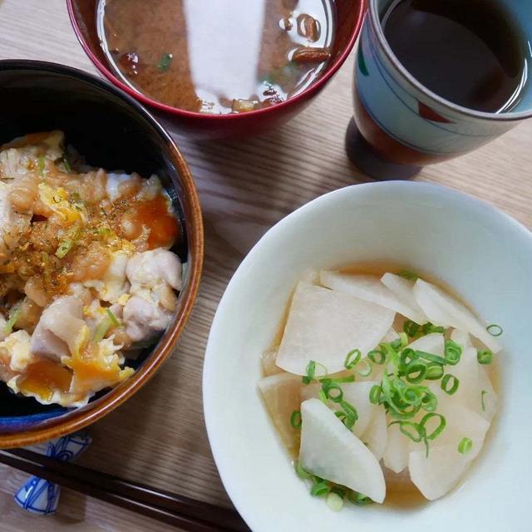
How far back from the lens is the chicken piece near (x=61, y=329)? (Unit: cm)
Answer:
36.6 centimetres.
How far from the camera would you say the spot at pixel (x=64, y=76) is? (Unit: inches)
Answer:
15.0 inches.
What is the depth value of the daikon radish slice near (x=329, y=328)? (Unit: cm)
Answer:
38.4 centimetres.
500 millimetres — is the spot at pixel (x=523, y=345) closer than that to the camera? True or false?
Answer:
True.
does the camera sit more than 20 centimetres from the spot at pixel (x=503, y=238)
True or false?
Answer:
True.
